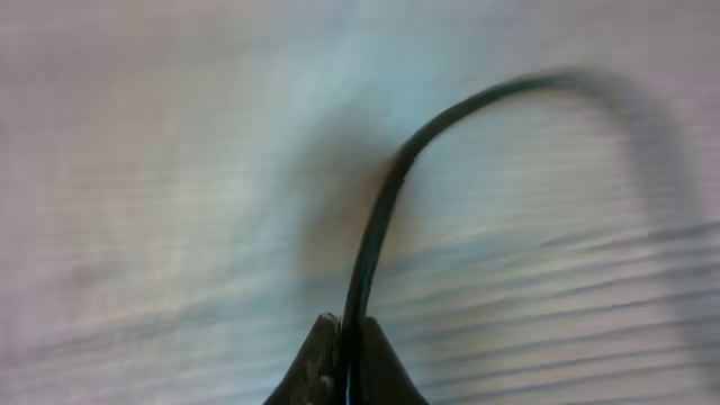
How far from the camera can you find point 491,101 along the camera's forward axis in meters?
0.14

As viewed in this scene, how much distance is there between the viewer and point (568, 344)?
143 mm

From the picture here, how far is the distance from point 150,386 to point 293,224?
93 millimetres

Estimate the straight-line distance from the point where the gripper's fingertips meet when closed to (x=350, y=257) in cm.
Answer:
5.0

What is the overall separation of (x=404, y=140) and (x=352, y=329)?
3.03 inches

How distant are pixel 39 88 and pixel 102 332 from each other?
100 mm

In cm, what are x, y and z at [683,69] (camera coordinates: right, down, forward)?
(11.8, -4.8, 13.1)

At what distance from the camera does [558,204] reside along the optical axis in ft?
0.45

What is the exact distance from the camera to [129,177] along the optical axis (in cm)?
14.3

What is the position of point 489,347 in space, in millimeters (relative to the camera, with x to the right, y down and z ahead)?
(53, 58, 144)

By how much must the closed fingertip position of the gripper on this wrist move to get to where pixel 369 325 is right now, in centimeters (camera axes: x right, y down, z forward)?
(0.3, -0.6, -1.0)

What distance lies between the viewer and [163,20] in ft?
0.45

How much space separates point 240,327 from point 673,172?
0.581ft

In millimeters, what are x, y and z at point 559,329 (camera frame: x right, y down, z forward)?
(80, 51, 143)

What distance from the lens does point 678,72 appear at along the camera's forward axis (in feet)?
0.43

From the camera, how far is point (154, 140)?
0.463ft

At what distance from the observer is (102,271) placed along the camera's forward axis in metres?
0.15

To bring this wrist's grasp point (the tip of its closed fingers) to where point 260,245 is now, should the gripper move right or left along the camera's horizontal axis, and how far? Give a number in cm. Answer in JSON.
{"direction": "left", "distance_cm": 3.8}

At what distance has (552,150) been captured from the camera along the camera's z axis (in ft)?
0.45

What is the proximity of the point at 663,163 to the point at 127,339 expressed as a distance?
0.22m

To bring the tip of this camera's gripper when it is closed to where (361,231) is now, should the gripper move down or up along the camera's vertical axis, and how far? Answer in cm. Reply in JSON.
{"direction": "up", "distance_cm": 2.3}
